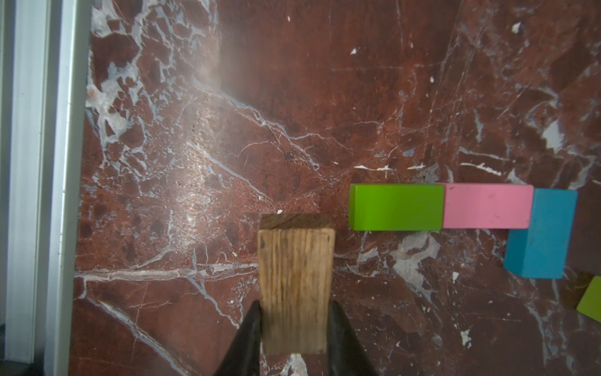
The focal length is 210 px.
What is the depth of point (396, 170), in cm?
15.6
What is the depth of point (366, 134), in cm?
15.3
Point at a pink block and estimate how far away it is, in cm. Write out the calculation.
Position in the image: (479, 205)
Edges: (444, 205), (531, 206)
Size in the image = √((531 − 444)² + (206 − 205)²) = 87 px
True size ≈ 6.1 cm
Depth = focal length × true size ÷ size in the image = 210 × 6.1 ÷ 87 = 14.7 cm
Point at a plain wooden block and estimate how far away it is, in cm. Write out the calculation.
Position in the image: (295, 237)
Edges: (259, 284), (330, 284)
Size in the image = 330 − 259 = 71 px
True size ≈ 2.8 cm
Depth = focal length × true size ÷ size in the image = 210 × 2.8 ÷ 71 = 8.3 cm
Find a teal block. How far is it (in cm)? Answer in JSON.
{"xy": [537, 246], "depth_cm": 14.8}
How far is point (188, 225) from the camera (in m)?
0.158
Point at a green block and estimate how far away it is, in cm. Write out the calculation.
Position in the image: (385, 206)
Edges: (349, 207), (443, 207)
Size in the image = 443 − 349 = 94 px
True size ≈ 6.3 cm
Depth = focal length × true size ÷ size in the image = 210 × 6.3 ÷ 94 = 14.1 cm
